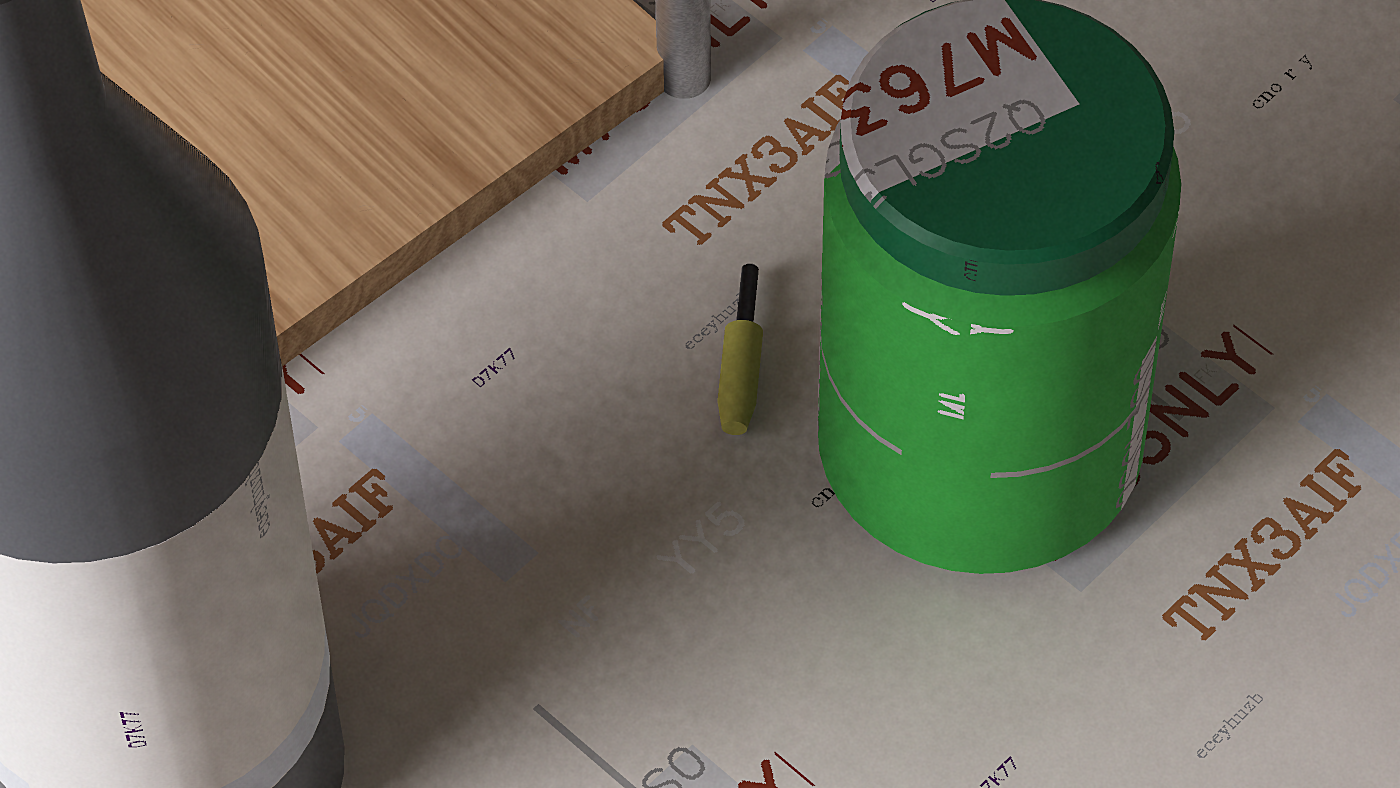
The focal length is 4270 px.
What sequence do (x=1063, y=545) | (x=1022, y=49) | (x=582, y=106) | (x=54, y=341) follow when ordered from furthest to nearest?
(x=582, y=106)
(x=1063, y=545)
(x=1022, y=49)
(x=54, y=341)

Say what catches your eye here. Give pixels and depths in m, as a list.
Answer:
- jar [994, 282]: 0.857 m

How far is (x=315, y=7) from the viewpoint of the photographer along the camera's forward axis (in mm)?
1027

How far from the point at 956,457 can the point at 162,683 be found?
0.603 feet

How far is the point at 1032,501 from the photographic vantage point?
3.029 feet

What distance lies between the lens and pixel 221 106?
3.317 feet

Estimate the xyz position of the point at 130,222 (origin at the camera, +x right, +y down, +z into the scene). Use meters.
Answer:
(-0.098, -0.030, 0.737)

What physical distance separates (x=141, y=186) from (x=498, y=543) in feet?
0.779

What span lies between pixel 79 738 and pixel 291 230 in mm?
186

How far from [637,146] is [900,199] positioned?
0.172 metres

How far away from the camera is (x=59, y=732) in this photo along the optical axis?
0.840 meters

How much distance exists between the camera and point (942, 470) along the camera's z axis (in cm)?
91.4

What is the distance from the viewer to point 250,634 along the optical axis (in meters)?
0.831

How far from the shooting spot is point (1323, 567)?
37.56 inches

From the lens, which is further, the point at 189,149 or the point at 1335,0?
the point at 1335,0

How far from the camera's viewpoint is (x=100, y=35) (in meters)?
1.023

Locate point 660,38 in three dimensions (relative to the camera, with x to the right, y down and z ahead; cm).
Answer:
(-0.9, -8.4, 101.2)

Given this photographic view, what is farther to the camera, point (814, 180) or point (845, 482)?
point (814, 180)
